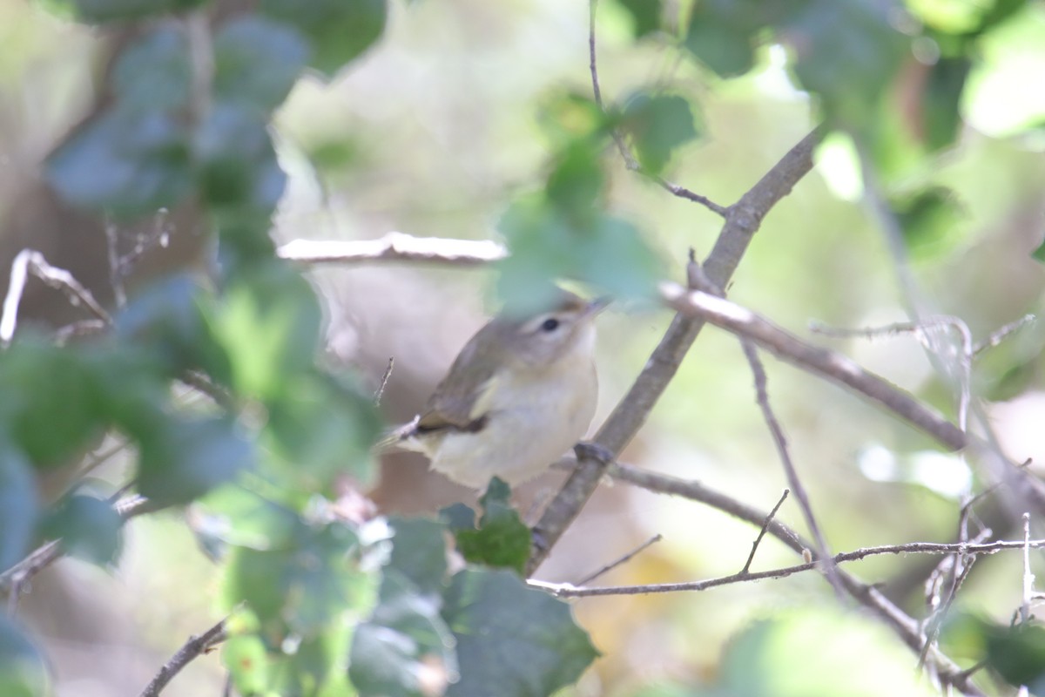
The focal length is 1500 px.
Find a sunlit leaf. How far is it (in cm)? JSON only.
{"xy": [496, 533], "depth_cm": 62.5}
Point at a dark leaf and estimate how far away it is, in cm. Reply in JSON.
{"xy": [124, 163], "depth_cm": 44.0}
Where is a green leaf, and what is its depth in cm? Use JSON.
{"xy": [301, 580], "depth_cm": 44.9}
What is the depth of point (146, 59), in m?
0.441
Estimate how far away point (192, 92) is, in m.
0.443
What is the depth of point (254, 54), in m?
0.442
